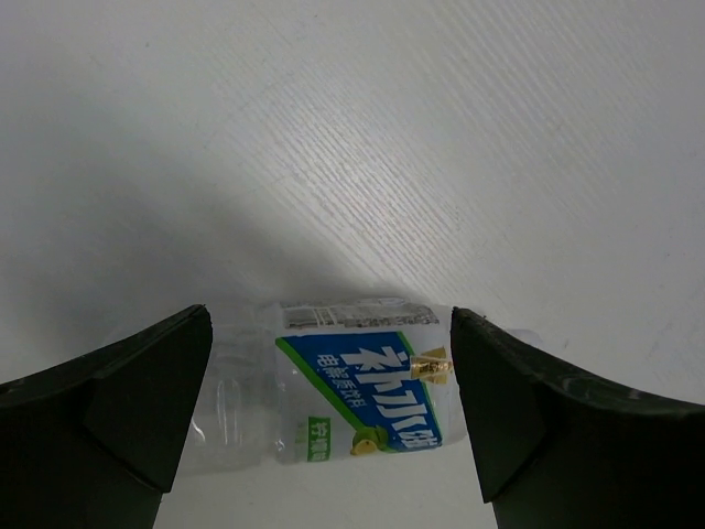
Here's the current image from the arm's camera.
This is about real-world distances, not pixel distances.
Input: distance the spot at (152, 95) and the spot at (658, 117)
Output: 27.2 cm
Input: Depth to the spot at (64, 20), please.
Output: 18.2 cm
Input: I'm trying to tell which is farther from the camera, the spot at (306, 131) or the spot at (658, 117).
Output: the spot at (658, 117)
Input: Relative to the camera, is the spot at (652, 224) nearer than the spot at (133, 330)?
Output: no
Input: Let me check the distance from the spot at (306, 131) to the spot at (236, 137).
Output: 3.3 cm
Input: Distance from the spot at (652, 224) to the spot at (133, 330)?
Output: 29.6 cm
